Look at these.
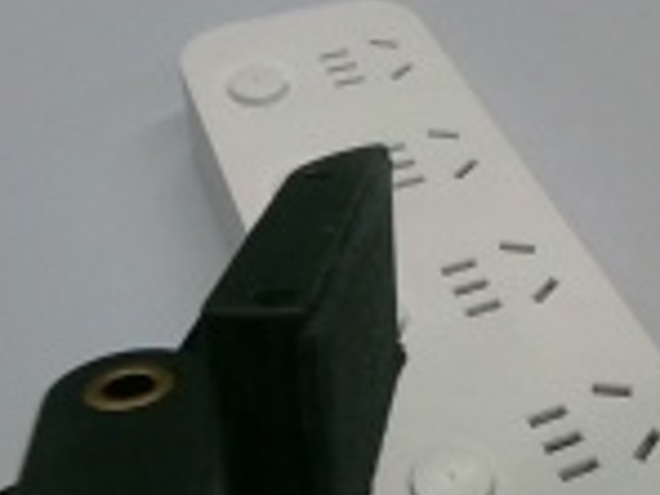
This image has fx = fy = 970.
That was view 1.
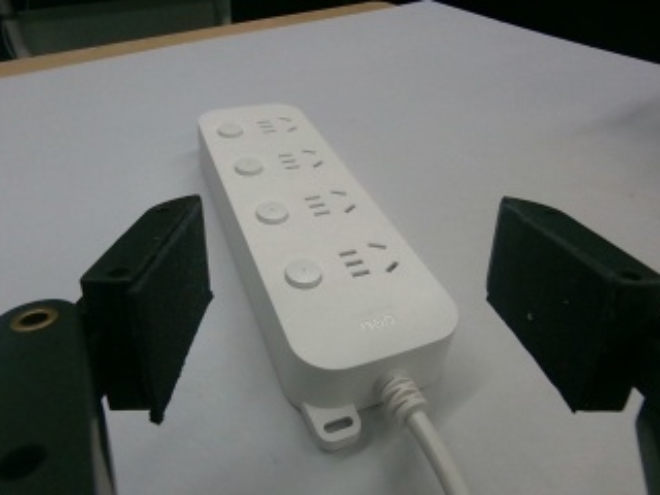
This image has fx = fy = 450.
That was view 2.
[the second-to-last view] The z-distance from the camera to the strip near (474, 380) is 0.188 meters.
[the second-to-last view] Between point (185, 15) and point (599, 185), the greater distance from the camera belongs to point (185, 15).
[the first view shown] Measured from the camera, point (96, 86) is 0.317 meters away.
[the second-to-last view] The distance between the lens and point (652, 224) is 0.255 meters.
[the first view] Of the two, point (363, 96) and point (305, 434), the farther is point (363, 96).
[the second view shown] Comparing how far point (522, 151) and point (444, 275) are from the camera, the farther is point (522, 151).
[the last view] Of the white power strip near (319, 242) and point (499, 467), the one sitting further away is the white power strip near (319, 242).
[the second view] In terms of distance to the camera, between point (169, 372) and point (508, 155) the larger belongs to point (508, 155).
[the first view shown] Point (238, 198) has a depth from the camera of 0.232 meters.
